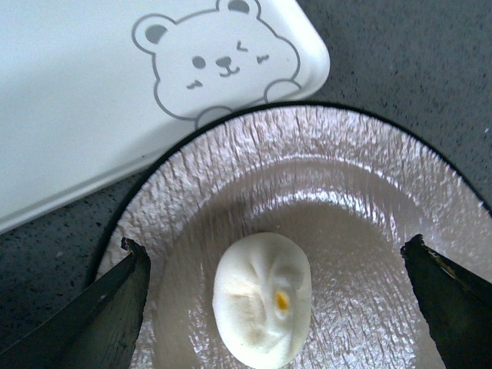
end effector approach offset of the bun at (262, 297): 0.014 m
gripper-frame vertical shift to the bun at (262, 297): down: 0.037 m
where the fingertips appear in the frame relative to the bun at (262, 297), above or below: above
